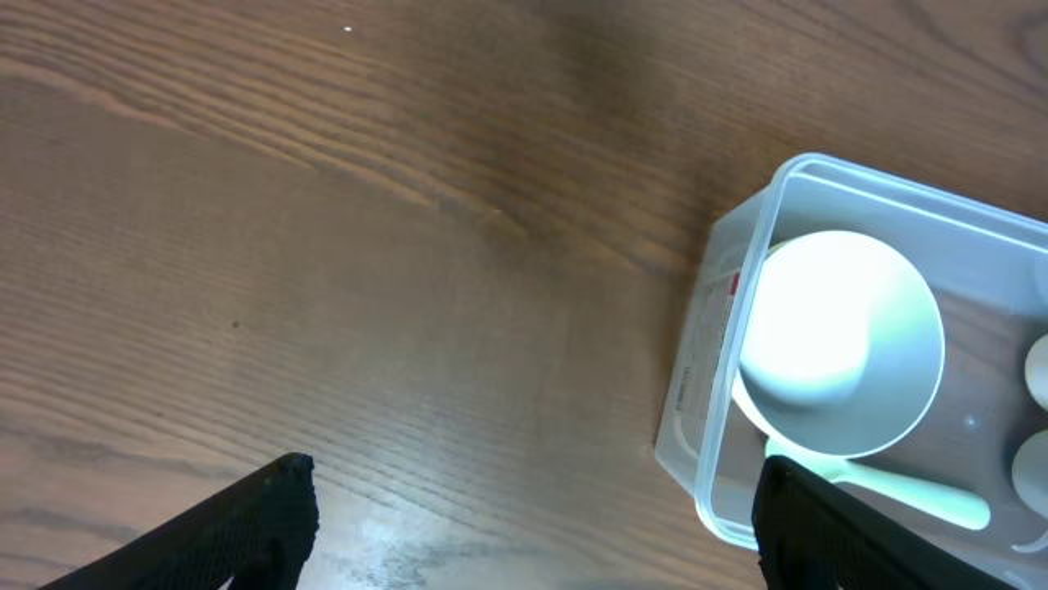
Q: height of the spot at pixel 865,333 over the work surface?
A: 0.029 metres
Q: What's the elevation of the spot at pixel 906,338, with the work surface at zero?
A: 0.053 metres
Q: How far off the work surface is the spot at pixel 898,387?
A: 0.052 metres
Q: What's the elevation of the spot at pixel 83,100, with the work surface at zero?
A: 0.000 metres
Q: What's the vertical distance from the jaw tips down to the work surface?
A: 0.231 metres
